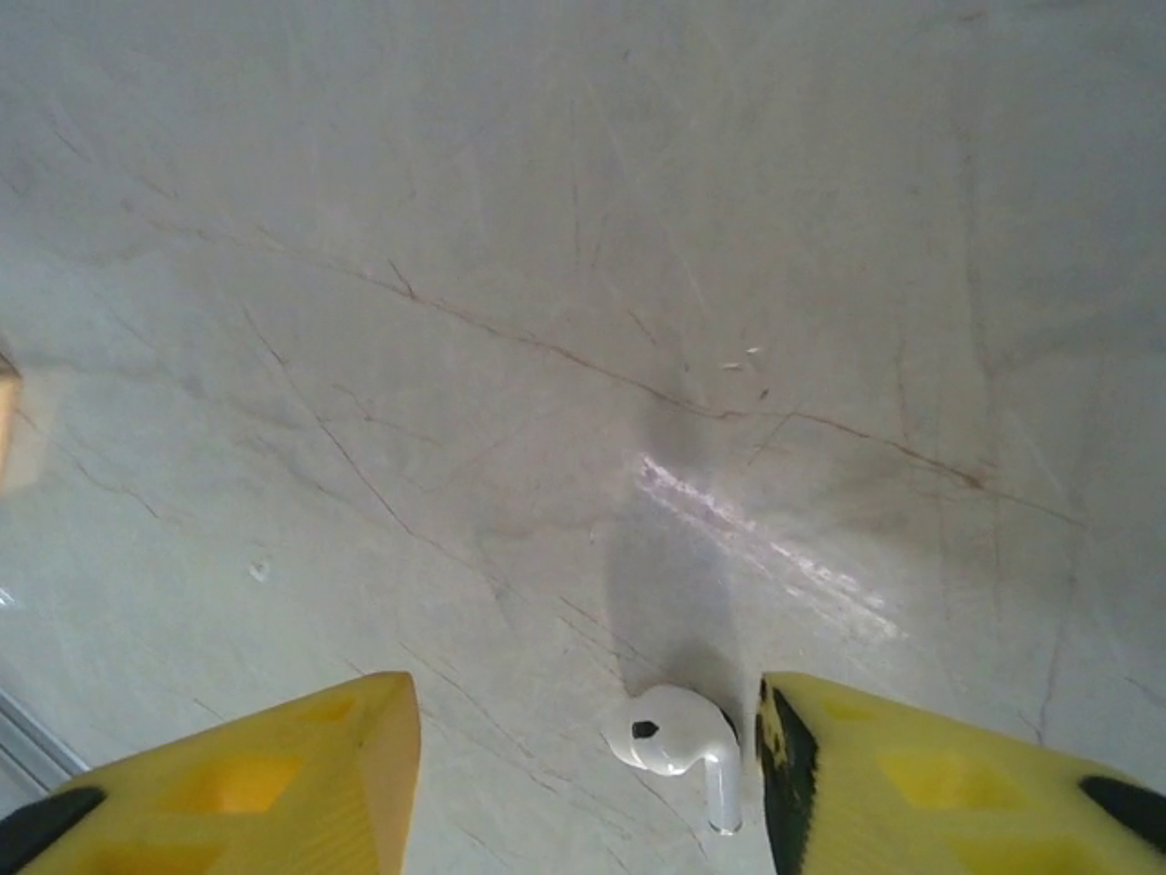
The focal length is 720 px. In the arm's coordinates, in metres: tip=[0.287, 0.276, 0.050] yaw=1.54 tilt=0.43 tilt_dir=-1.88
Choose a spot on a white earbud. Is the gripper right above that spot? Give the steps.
White earbud: at (662, 730)
Spot straight below the gripper: (673, 569)
Gap right in the image: about 0.001 m
Gap up in the image: about -0.029 m
Image right, in the arm's axes = (cos(yaw), sin(yaw)) = (cos(1.54), sin(1.54)) = (0.031, 1.000)
Image up, in the arm's axes = (-sin(yaw), cos(yaw)) = (-1.000, 0.031)
Move = gap right * image right + gap up * image up = 0.001 * (0.031, 1.000) + (-0.029) * (-1.000, 0.031) = (0.029, 0.000) m
Target = tip + move = (0.287, 0.276) + (0.029, 0.000) = (0.316, 0.276) m
Length of the move = sqrt(0.029^2 + 0.000^2) = 0.029 m
Lined up (within 0.02 m)? 0.029 >= 0.02, so no
